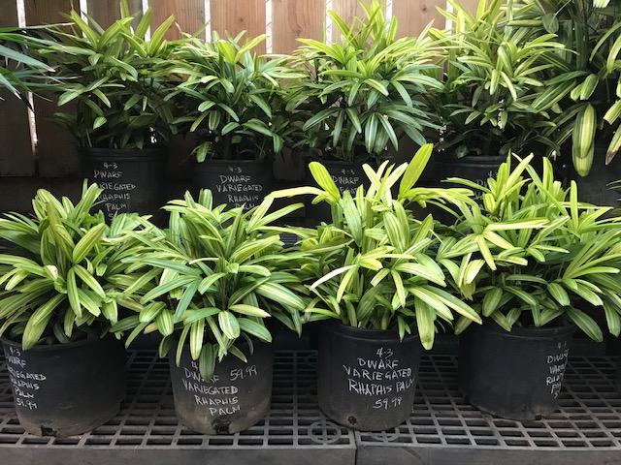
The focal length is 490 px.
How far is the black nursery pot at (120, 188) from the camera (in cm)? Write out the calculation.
Edge pixels: (81, 168), (165, 168)
Real span ≈ 28.2 cm
Span in the image = 165 − 81 = 84 px
Distance = focal length × real span / span in the image = 490 × 28.2 / 84 = 164.5 cm
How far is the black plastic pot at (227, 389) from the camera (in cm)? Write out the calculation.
Edge pixels: (171, 387), (272, 387)
Real span ≈ 26.2 cm
Span in the image = 272 − 171 = 101 px
Distance = focal length × real span / span in the image = 490 × 26.2 / 101 = 127.1 cm
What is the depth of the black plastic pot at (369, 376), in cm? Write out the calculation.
Edge pixels: (369, 330), (369, 431)
Real span ≈ 26.6 cm
Span in the image = 431 − 330 = 101 px
Distance = focal length × real span / span in the image = 490 × 26.6 / 101 = 129.0 cm
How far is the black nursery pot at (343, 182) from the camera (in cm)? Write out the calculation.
Edge pixels: (329, 160), (329, 223)
Real span ≈ 21.0 cm
Span in the image = 223 − 160 = 63 px
Distance = focal length × real span / span in the image = 490 × 21.0 / 63 = 163.3 cm
